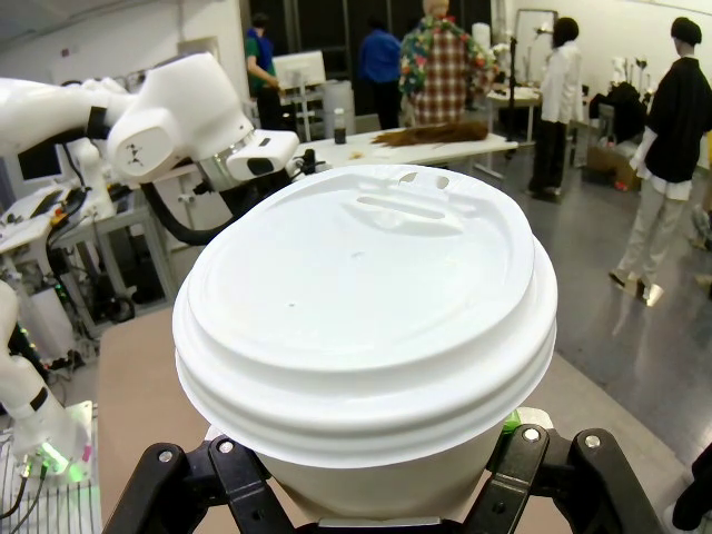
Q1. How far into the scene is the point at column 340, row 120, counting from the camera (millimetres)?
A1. 1963 millimetres

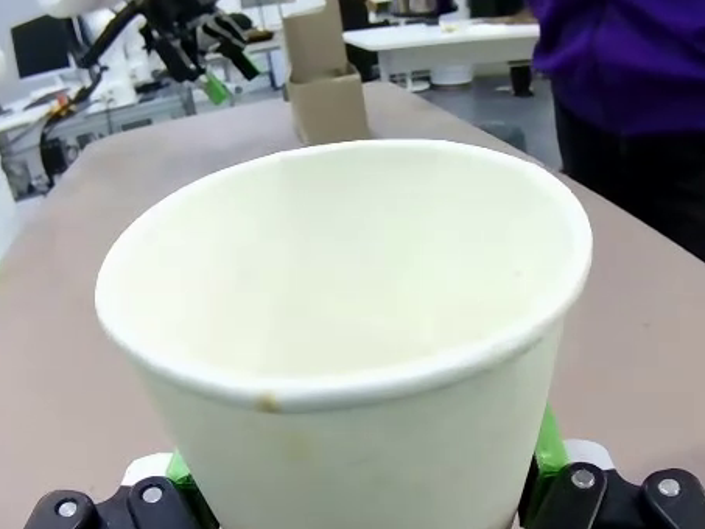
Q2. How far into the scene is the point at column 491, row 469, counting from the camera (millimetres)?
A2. 80 millimetres

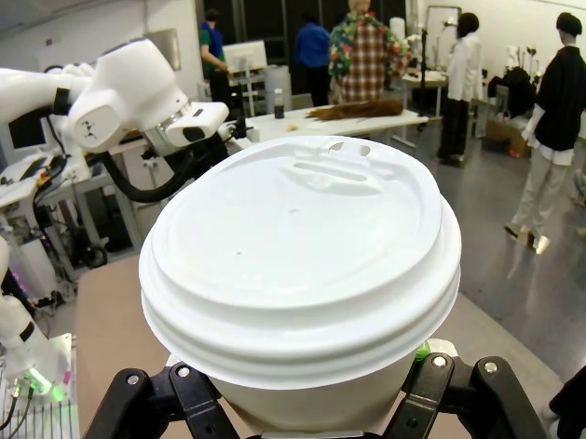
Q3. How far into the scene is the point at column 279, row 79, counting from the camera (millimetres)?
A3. 4882 millimetres

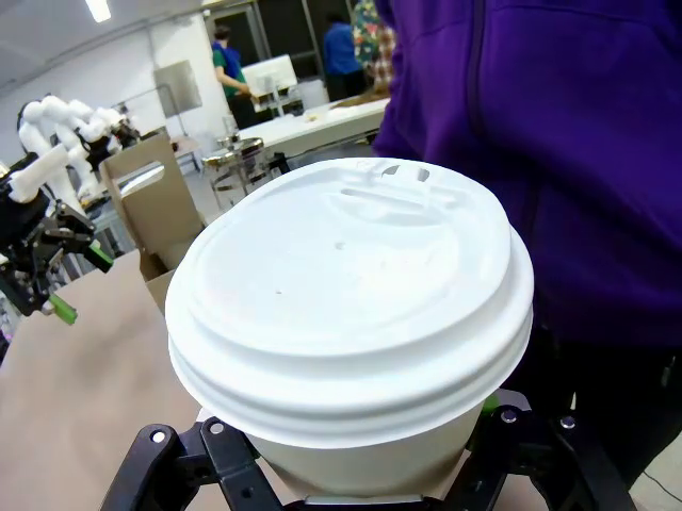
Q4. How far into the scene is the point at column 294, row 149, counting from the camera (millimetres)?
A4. 1457 millimetres

